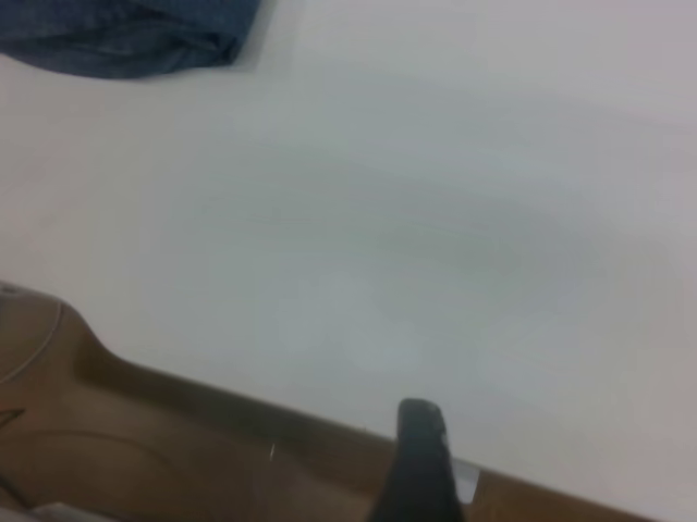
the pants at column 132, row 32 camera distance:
460 millimetres
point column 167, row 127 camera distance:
455 millimetres
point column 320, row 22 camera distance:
469 millimetres
